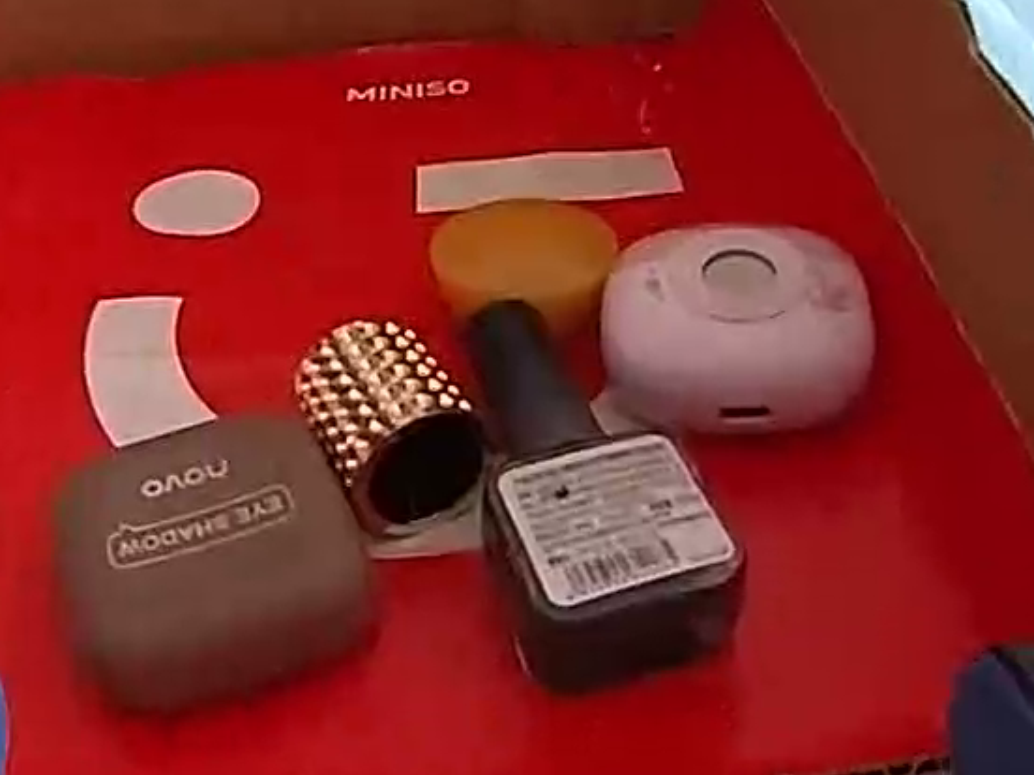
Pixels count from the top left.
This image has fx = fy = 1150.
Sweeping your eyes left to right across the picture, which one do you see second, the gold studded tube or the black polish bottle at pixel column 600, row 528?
The black polish bottle.
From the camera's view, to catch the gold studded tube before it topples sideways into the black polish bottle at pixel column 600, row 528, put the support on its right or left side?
Right.
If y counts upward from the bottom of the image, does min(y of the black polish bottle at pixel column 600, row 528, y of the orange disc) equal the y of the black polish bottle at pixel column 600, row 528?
Yes.
